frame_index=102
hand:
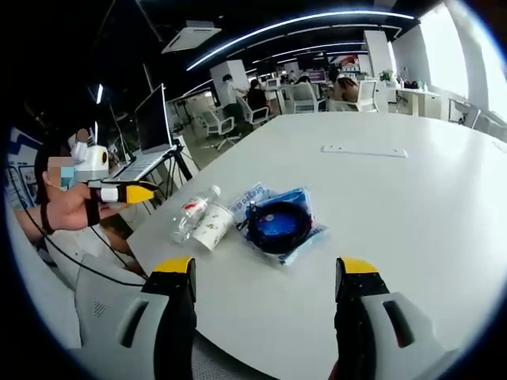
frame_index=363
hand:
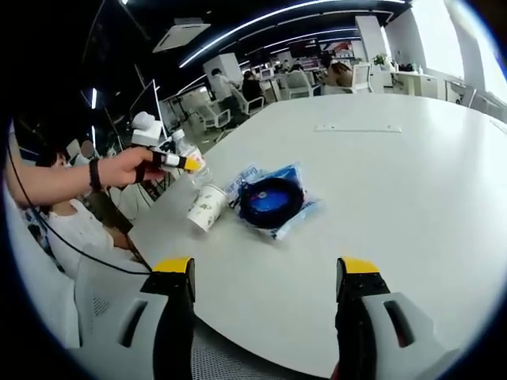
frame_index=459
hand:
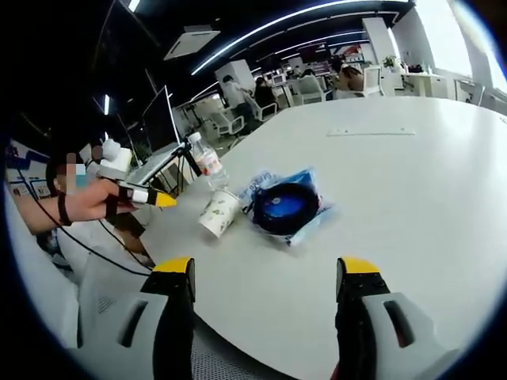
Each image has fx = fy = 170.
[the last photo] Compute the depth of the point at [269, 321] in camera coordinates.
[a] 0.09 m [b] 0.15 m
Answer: b
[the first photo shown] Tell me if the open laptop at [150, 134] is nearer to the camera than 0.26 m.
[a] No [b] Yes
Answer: a
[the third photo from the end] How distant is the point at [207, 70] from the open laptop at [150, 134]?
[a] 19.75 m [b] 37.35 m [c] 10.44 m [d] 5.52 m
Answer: d
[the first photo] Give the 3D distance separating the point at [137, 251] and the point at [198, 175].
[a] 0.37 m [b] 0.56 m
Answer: a
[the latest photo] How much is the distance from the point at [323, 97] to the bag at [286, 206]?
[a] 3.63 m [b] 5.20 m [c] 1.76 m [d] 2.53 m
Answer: d
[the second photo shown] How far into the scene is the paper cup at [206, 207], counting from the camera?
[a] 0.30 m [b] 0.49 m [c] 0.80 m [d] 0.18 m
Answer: a
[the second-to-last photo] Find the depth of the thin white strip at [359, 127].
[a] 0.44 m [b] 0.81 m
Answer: a
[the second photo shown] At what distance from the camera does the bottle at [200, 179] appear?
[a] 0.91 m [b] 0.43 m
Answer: b
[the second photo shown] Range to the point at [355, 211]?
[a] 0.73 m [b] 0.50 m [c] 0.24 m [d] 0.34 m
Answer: c
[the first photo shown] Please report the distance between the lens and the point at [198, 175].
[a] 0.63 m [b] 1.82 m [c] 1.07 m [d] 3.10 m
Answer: a
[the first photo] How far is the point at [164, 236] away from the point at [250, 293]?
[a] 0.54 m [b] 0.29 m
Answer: b
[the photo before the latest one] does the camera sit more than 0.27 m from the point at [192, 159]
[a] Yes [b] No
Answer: a
